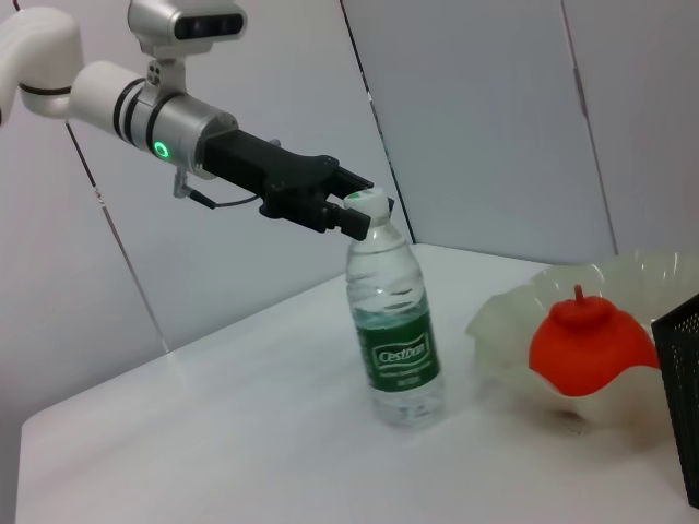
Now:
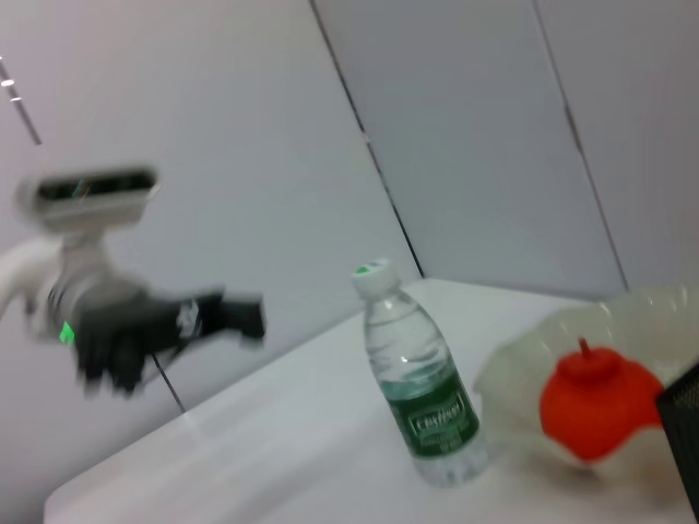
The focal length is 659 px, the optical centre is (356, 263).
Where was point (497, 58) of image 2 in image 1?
[513, 19]
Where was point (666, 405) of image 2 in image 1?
[666, 331]
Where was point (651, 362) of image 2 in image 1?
[638, 322]
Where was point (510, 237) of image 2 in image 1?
[507, 203]
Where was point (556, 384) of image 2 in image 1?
[548, 328]
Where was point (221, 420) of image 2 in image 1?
[206, 361]
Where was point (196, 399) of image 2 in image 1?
[181, 341]
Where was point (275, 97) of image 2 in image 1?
[284, 47]
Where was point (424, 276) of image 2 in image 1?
[415, 241]
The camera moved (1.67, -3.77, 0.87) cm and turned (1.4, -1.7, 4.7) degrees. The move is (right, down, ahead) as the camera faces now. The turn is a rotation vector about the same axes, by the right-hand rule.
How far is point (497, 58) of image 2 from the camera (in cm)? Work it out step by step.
Same point in image 1: (513, 19)
Lens distortion: small
With the camera's turn undone = (513, 19) rotated by (-1.4, 1.7, -4.7) degrees = (512, 23)
Disparity in y = 23 - 58 = -35 px
Pixels from centre = 23 - 263 = -240 px
Depth = (focal length * move down - pixels from centre * move ahead) / disparity = (659 * (-3.77) - (-240) * 0.87) / (-35) = (-2484.43 - (-208.8)) / (-35) = -2275.63 / (-35) = 65.0 cm
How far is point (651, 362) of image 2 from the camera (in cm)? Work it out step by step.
Same point in image 1: (638, 322)
Lens distortion: small
With the camera's turn undone = (638, 322) rotated by (-1.4, 1.7, -4.7) degrees = (667, 315)
Disparity in y = 315 - 362 = -47 px
Pixels from centre = 315 - 263 = 52 px
Depth = (focal length * move down - pixels from centre * move ahead) / disparity = (659 * (-3.77) - 52 * 0.87) / (-47) = (-2484.43 - 45.24) / (-47) = -2529.67 / (-47) = 53.8 cm
